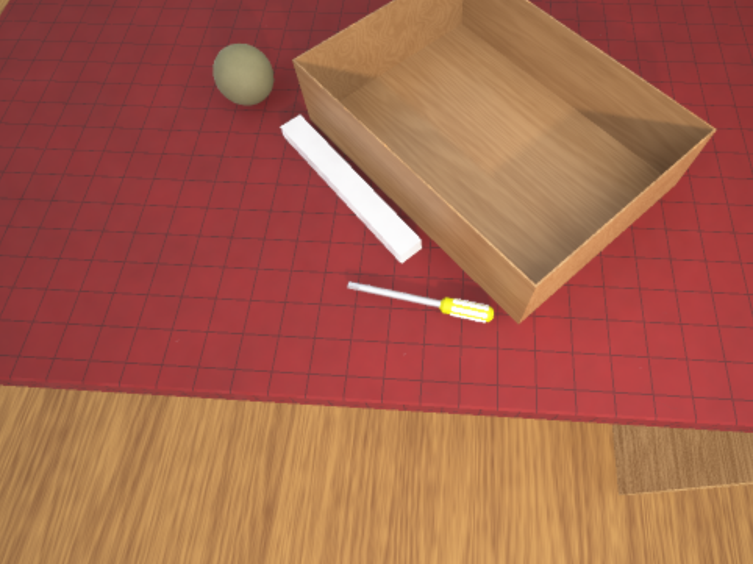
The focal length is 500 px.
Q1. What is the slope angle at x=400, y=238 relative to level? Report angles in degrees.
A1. 1°.

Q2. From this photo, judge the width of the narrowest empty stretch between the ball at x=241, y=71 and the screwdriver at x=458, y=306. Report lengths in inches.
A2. 8.5 in.

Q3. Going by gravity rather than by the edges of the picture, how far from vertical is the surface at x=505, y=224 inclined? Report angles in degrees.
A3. 90°.

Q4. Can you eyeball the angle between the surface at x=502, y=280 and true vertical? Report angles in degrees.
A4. 0°.

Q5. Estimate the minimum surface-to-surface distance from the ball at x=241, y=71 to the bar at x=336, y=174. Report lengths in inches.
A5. 1.6 in.

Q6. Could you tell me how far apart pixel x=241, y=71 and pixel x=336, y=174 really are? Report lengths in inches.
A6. 5.3 in.

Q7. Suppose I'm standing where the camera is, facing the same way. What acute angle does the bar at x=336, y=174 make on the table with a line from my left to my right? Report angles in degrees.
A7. 52°.

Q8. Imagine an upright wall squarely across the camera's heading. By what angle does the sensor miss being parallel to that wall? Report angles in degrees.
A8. 65°.

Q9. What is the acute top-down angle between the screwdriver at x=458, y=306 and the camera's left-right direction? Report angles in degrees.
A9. 15°.

